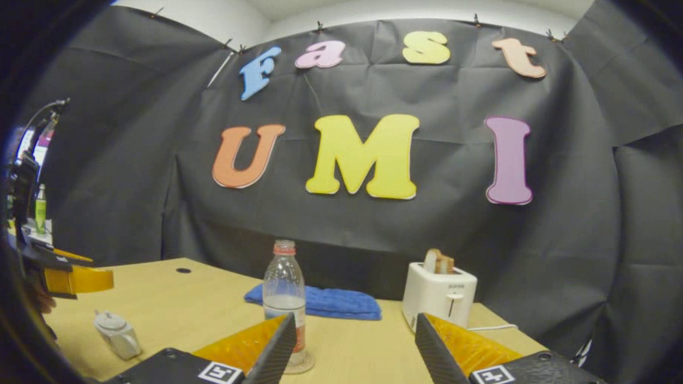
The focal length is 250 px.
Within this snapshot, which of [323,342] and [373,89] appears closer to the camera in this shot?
[323,342]

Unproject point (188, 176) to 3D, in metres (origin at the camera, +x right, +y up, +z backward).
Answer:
(-0.749, 0.104, -1.010)

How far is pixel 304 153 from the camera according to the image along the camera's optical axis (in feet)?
2.77

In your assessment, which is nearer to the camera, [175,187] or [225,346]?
[225,346]

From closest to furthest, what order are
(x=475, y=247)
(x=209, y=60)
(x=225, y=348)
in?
1. (x=225, y=348)
2. (x=475, y=247)
3. (x=209, y=60)

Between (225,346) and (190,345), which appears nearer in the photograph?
(225,346)

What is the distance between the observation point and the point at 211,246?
86.9 centimetres

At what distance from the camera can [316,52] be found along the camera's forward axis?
1.04m

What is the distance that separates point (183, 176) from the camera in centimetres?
102.3

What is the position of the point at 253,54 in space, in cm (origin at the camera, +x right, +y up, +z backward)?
(-59.3, 103.0, -125.9)

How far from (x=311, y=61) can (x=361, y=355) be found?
1.27 m

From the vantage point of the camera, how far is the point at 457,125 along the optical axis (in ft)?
2.24

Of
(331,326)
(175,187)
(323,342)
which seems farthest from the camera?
(175,187)

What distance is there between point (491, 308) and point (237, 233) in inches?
36.32

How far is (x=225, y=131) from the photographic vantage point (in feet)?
3.40

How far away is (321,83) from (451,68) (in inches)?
21.20

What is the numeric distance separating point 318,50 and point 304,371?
137.3 cm

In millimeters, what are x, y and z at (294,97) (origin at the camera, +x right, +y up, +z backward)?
(-211, 468, -962)

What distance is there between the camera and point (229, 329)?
13.69 inches

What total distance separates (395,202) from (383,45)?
0.84 meters

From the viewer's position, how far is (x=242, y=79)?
1169 mm

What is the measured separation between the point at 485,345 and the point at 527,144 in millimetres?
746

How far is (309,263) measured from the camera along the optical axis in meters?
0.73
